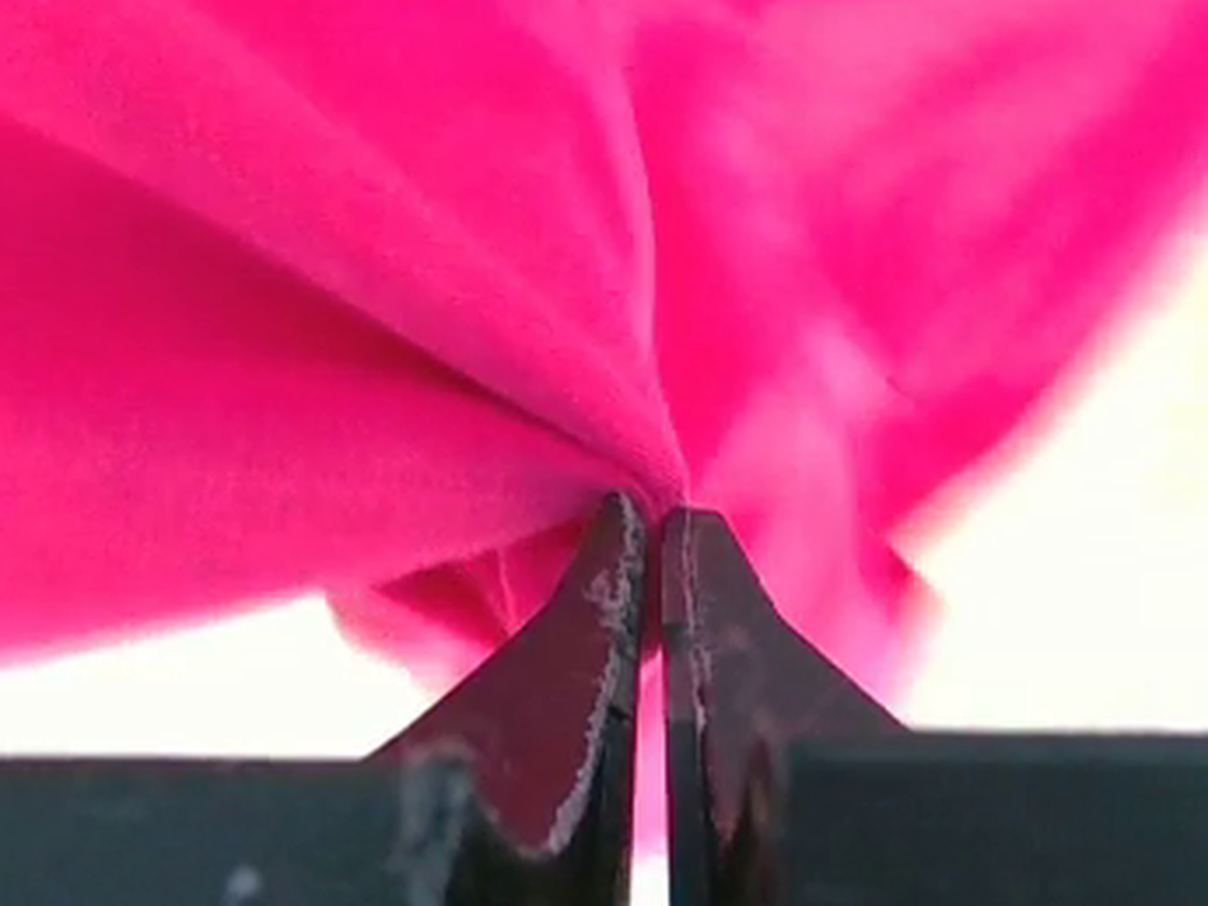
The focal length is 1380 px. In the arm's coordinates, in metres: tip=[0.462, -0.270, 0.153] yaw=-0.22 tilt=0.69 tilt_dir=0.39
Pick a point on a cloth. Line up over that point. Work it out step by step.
Cloth: pixel (250, 92)
Going straight down, the gripper lands at: (317, 221)
Offset right in the image ≈ -0.007 m
Offset up in the image ≈ 0.021 m
Image right, in the arm's axes = (cos(yaw), sin(yaw)) = (cos(-0.22), sin(-0.22)) = (0.976, -0.218)
Image up, in the arm's axes = (-sin(yaw), cos(yaw)) = (0.218, 0.976)
Move = offset right · image right + offset up · image up = -0.007 · (0.976, -0.218) + 0.021 · (0.218, 0.976) = (-0.002, 0.022) m
Goal = tip + move = (0.462, -0.270) + (-0.002, 0.022) = (0.460, -0.248) m
Length of the move = √((-0.002)² + 0.022²) = 0.022 m
Lined up already (within 0.02 m)? 0.022 ≥ 0.02, so no
